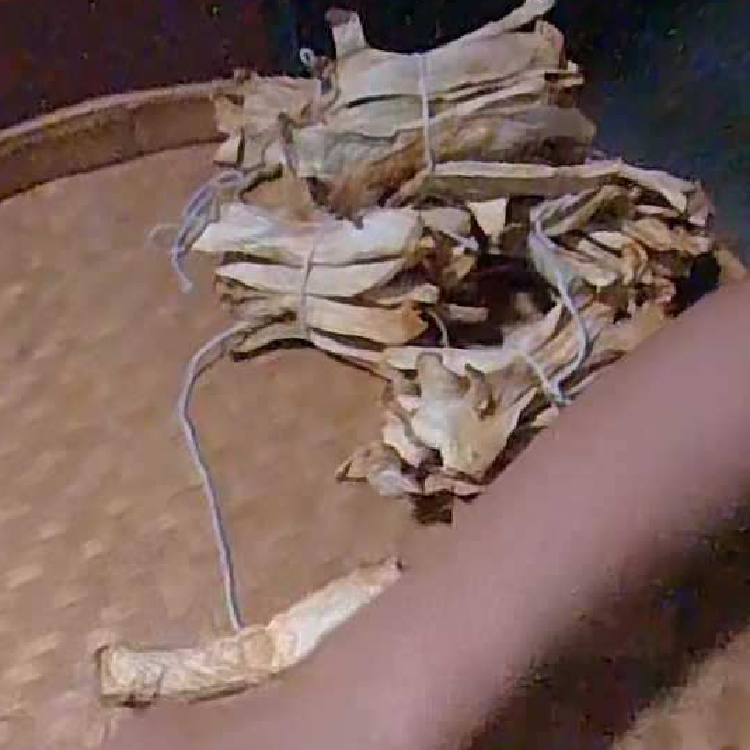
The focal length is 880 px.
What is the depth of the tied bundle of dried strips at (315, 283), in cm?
45.1
